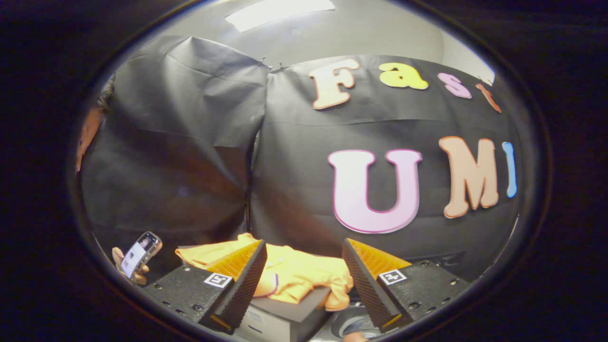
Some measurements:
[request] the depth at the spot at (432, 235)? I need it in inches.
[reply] 11.6 inches
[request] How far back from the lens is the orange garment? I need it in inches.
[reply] 8.5 inches
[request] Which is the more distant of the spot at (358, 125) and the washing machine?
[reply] not visible
